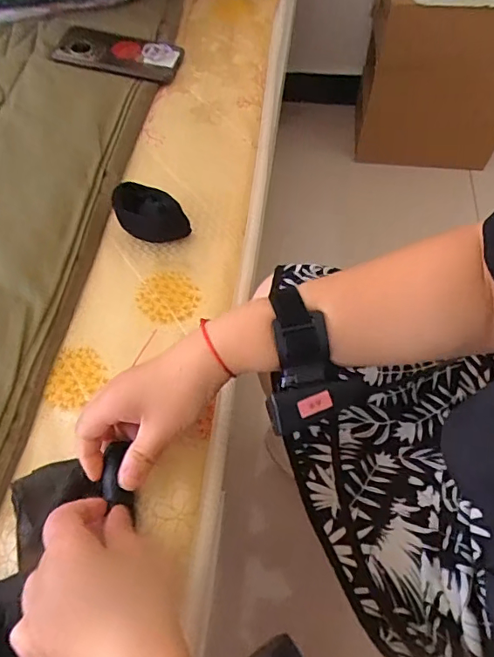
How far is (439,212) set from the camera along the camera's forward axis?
4.029ft

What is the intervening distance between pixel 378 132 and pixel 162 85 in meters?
0.713

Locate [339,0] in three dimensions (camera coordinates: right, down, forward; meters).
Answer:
(0.209, -0.741, 1.120)

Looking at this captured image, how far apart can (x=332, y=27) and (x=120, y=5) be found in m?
0.732

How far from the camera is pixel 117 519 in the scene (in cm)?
35.0

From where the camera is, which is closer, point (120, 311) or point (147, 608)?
point (147, 608)

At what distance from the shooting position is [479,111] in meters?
1.120

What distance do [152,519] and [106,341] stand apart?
0.169m

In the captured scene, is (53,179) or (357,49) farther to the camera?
(357,49)

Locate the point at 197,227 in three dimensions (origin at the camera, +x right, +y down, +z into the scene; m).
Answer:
(-0.053, -0.107, 0.529)

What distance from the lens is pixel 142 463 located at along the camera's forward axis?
35.6 cm

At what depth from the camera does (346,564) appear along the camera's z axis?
18.91 inches

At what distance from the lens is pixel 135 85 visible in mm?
629

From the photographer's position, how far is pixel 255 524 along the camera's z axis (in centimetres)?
129.7

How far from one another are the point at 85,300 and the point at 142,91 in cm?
31.1

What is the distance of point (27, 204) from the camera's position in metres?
0.530

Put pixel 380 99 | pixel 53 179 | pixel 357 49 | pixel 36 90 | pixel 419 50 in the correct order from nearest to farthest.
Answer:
pixel 53 179 → pixel 36 90 → pixel 419 50 → pixel 380 99 → pixel 357 49

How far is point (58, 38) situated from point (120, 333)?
45.9cm

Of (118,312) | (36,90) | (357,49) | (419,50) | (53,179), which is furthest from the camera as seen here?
(357,49)

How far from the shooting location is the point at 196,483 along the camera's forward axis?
1.307 ft

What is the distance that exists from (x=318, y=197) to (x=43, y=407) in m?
0.947

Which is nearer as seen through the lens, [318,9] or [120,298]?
[120,298]

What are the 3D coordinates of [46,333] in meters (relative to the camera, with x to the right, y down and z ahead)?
(-0.184, 0.004, 0.456)
